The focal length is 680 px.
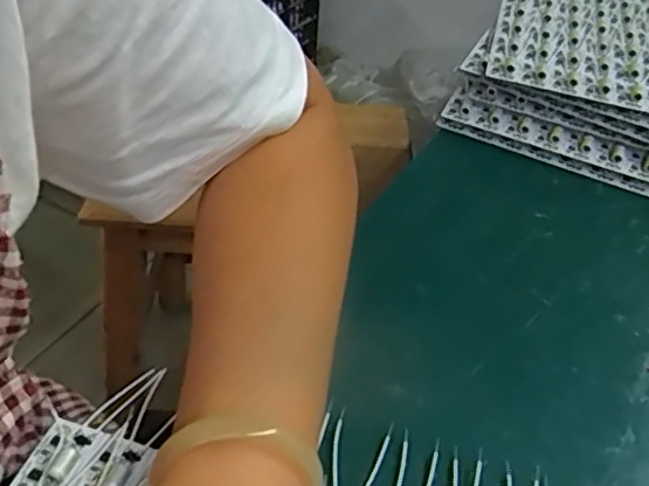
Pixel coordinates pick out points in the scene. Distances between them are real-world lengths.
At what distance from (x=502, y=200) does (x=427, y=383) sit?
0.169 m

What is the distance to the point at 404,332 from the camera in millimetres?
360

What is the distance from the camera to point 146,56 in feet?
0.843

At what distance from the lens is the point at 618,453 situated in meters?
0.317

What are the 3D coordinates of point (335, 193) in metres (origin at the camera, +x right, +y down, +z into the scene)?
(0.006, -0.024, 0.326)

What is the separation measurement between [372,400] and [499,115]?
0.867ft

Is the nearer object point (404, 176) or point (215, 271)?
point (215, 271)

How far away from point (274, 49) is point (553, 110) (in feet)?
0.858

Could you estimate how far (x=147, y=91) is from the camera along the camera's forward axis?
26.7 cm

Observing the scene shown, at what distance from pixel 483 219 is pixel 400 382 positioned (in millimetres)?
150

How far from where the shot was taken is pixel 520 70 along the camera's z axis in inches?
18.83

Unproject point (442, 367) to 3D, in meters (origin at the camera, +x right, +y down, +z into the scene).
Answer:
(0.061, 0.063, 0.348)

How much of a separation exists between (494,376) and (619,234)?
15.1 centimetres

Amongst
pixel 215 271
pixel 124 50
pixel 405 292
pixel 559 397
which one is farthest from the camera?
pixel 405 292

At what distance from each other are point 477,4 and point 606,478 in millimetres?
1318

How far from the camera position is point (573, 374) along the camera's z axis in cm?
34.8

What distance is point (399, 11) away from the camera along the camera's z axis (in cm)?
157.8

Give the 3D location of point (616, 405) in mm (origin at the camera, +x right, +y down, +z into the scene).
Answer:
(146, 81, 336)

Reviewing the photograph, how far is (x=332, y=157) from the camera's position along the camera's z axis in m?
0.333

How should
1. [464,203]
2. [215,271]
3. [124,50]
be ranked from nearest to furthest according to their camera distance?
[124,50]
[215,271]
[464,203]

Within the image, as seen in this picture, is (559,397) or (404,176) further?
(404,176)

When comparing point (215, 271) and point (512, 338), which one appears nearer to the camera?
point (215, 271)

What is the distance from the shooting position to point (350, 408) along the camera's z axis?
31.4 centimetres
